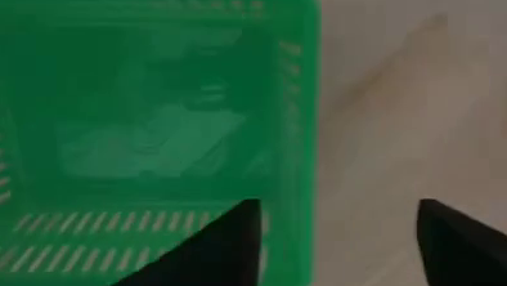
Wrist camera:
the slotted green basket at 103,123 side-to-side offset: 11 centimetres left
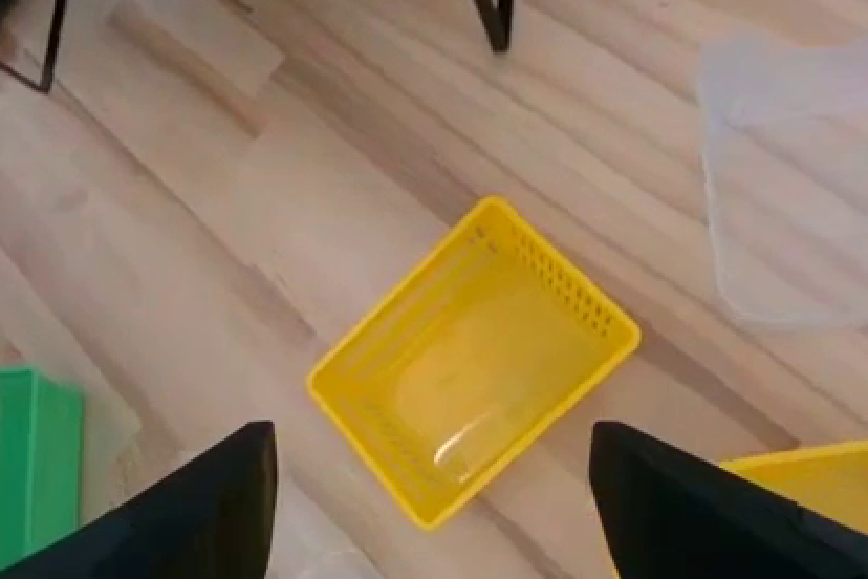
the loose yellow basket at 472,359 side-to-side offset: 5 centimetres right
